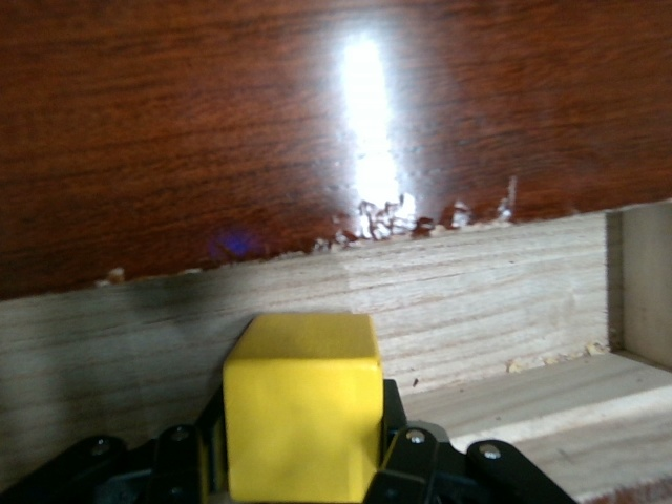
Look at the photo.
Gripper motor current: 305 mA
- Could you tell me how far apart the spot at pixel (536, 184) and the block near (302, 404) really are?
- 9.2 cm
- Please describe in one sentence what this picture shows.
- A black gripper holds a yellow block near an open, pale wooden compartment resembling a drawer, beneath a glossy reddish-brown wooden surface with a chipped edge.
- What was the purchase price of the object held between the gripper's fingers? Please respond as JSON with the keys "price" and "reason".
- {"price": null, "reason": "The price cannot be determined from the photo."}
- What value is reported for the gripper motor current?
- 305 mA
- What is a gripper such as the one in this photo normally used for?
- It is normally used for grasping, holding and moving objects.
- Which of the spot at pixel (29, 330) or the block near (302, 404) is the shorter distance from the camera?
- the block near (302, 404)
